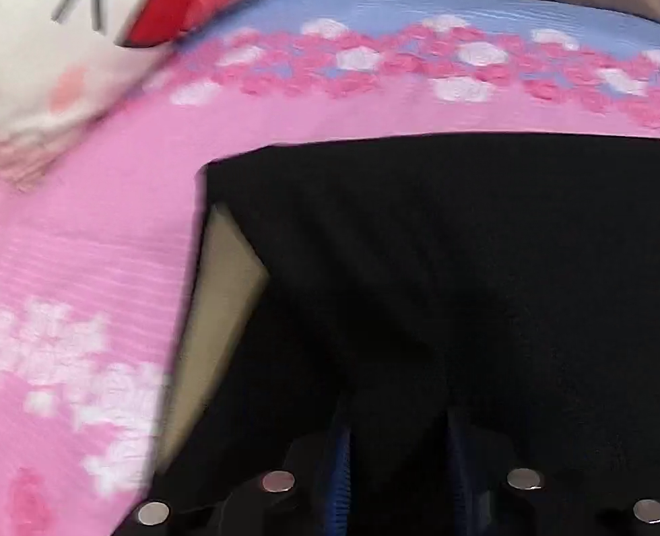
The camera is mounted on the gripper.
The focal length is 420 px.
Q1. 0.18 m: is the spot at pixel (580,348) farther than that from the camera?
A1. no

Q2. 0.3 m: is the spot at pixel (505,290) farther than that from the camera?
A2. no

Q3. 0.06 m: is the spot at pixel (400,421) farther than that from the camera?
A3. yes

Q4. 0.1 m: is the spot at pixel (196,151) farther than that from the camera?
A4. yes

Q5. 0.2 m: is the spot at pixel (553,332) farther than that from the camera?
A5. no

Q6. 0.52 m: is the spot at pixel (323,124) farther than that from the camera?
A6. no

